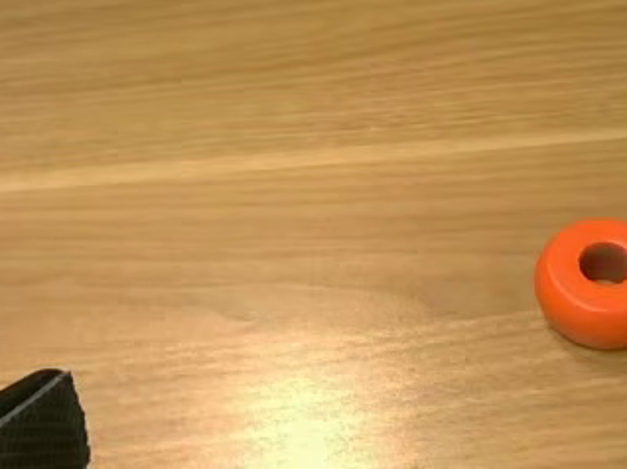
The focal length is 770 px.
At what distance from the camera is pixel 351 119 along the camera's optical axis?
330mm

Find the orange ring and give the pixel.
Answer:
(606, 282)

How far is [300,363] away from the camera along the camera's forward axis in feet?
0.834

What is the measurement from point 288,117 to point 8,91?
0.481 feet

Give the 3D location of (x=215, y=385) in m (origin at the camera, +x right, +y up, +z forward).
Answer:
(-0.029, -0.047, 0.256)

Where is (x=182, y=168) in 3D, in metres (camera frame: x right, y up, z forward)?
(-0.053, 0.028, 0.329)

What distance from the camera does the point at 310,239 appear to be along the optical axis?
289 mm

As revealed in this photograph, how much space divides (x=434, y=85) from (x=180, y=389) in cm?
16.5

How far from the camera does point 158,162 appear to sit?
0.335 meters

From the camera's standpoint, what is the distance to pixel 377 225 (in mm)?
287

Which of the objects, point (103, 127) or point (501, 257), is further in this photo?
point (103, 127)

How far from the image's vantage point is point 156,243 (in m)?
0.304

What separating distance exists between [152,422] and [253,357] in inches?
1.37

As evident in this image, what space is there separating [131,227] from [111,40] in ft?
0.458

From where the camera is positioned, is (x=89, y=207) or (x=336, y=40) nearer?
(x=89, y=207)

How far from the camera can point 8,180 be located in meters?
0.346

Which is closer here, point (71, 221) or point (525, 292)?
point (525, 292)

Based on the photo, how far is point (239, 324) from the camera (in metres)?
0.271
